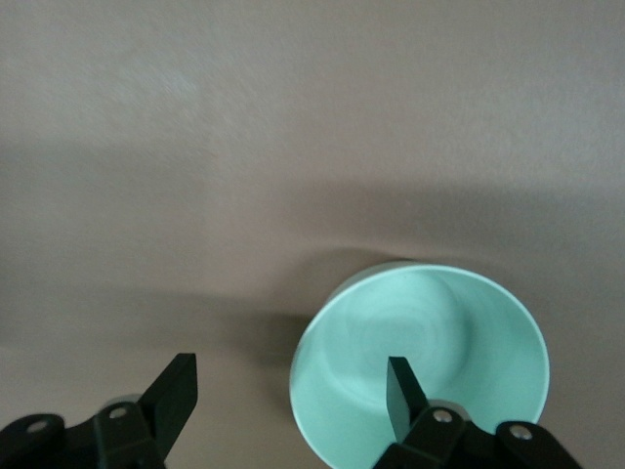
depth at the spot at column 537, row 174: 7.7 inches.
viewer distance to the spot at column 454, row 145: 7.6 inches.
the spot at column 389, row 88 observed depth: 7.4 inches.
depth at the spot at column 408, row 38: 7.2 inches.
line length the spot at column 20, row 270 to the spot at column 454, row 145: 9.7 inches.
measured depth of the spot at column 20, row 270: 8.3 inches.
